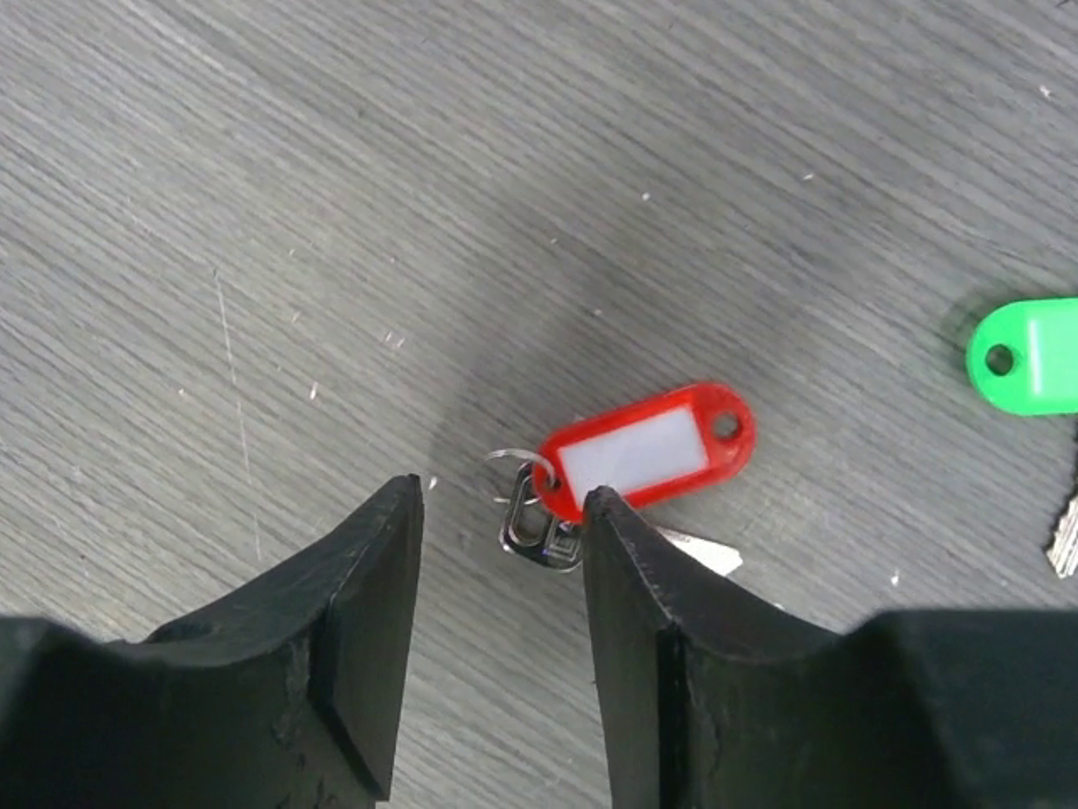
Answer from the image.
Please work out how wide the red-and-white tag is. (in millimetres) 21 mm
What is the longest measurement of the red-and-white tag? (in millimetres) 50 mm
